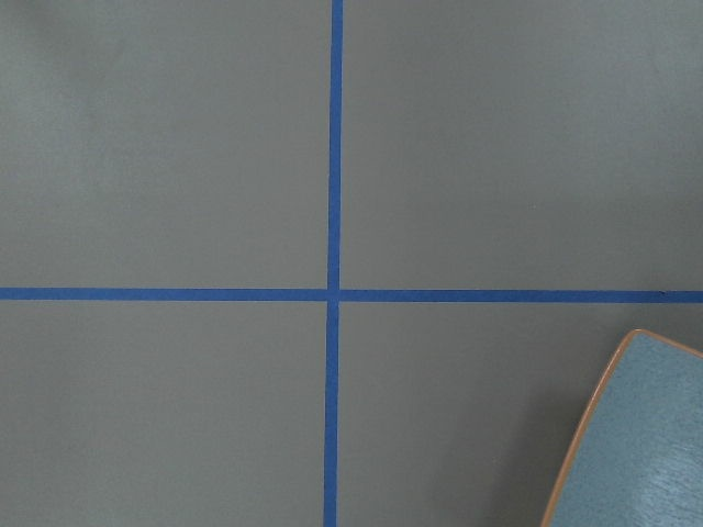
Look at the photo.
Of the spot at (689,433) and the spot at (277,135), the more remote from the camera is the spot at (277,135).
The distance from the camera to the spot at (690,230) is 17 inches.
From where the picture was taken, the spot at (656,187) is about 17 inches away.
The photo places the spot at (102,233) at a depth of 17 inches.
A string stretched from the spot at (277,135) to the spot at (102,233) would measure 7 inches.
The distance from the spot at (205,17) to the spot at (656,187) is 17 inches.
The estimated distance from the spot at (690,230) to the spot at (689,433) is 7 inches.
The depth of the spot at (298,290) is 17 inches.
